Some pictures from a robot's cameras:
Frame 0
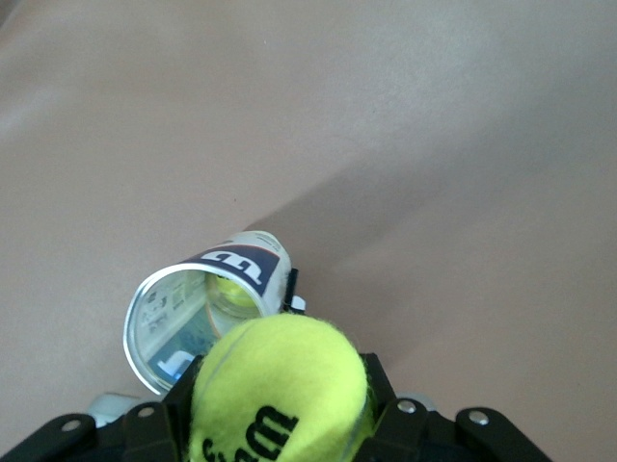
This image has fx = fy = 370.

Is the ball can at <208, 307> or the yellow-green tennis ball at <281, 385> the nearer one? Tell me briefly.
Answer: The yellow-green tennis ball, by the look of it.
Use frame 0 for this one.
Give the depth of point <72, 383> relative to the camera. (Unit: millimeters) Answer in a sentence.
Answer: The depth is 406mm.
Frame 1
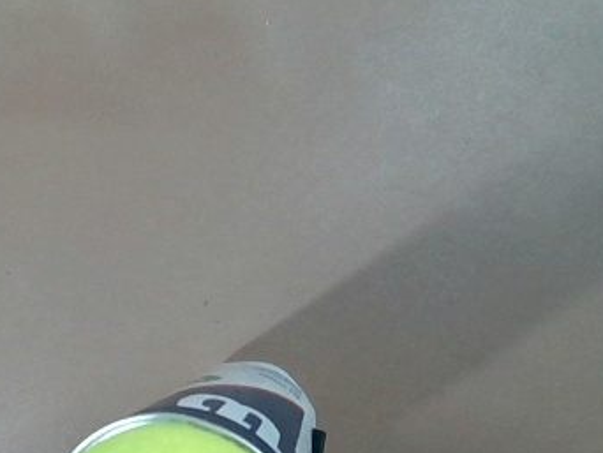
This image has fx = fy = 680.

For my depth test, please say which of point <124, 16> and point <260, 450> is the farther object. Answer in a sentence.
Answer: I'd go with point <124, 16>.
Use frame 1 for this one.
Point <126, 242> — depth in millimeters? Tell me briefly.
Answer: 387mm, roughly.
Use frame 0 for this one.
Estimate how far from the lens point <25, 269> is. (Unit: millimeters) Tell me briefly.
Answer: Somewhere near 392mm.
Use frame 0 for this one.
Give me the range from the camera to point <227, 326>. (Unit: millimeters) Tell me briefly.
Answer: Around 299mm.
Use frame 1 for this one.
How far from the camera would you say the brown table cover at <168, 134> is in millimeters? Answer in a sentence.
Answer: Its depth is about 393mm.
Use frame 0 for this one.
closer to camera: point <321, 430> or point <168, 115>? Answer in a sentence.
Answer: Pretty sure it's point <321, 430>.
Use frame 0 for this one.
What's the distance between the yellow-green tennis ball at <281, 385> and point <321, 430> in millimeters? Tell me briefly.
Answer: Roughly 17mm.
